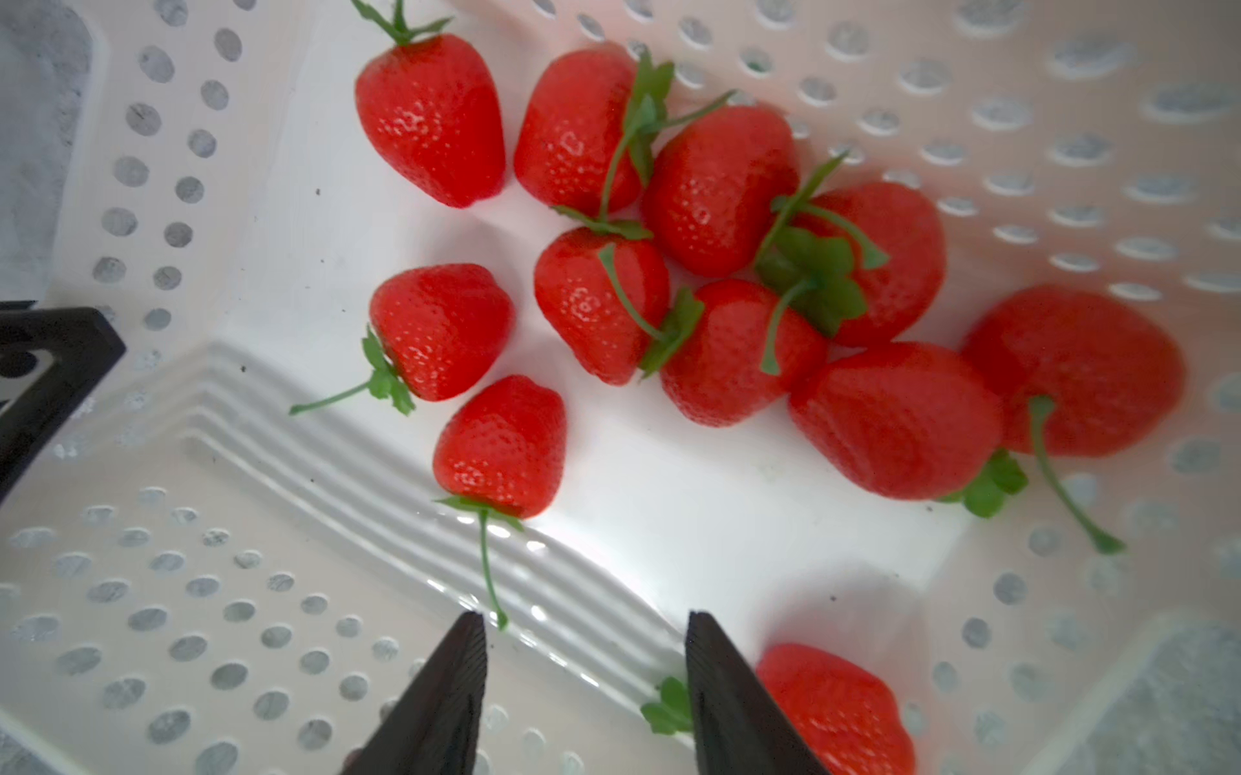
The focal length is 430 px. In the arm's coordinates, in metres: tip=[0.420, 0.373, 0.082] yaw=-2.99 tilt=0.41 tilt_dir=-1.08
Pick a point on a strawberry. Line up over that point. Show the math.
Strawberry: at (838, 712)
Going straight down, the gripper lands at: (621, 521)
Error right in the image: about 0.072 m
Error up in the image: about -0.049 m
Image right, in the arm's axes = (cos(yaw), sin(yaw)) = (cos(-2.99), sin(-2.99)) = (-0.989, -0.151)
Image up, in the arm's axes = (-sin(yaw), cos(yaw)) = (0.151, -0.989)
Move = error right * image right + error up * image up = 0.072 * (-0.989, -0.151) + (-0.049) * (0.151, -0.989) = (-0.079, 0.038) m
Target = tip + move = (0.420, 0.373) + (-0.079, 0.038) = (0.341, 0.411) m
Distance to move = sqrt((-0.079)^2 + 0.038^2) = 0.088 m
Lined up to begin with (within 0.02 m)? 0.088 >= 0.02, so no
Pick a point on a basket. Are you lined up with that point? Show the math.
Basket: at (201, 605)
Going straight down, the gripper lands at: (621, 521)
Error right in the image: about -0.146 m
Error up in the image: about -0.026 m
Image right, in the arm's axes = (cos(yaw), sin(yaw)) = (cos(-2.99), sin(-2.99)) = (-0.989, -0.151)
Image up, in the arm's axes = (-sin(yaw), cos(yaw)) = (0.151, -0.989)
Move = error right * image right + error up * image up = -0.146 * (-0.989, -0.151) + (-0.026) * (0.151, -0.989) = (0.140, 0.048) m
Target = tip + move = (0.420, 0.373) + (0.140, 0.048) = (0.560, 0.421) m
Distance to move = sqrt(0.140^2 + 0.048^2) = 0.148 m
Lined up (within 0.02 m)? 0.148 >= 0.02, so no
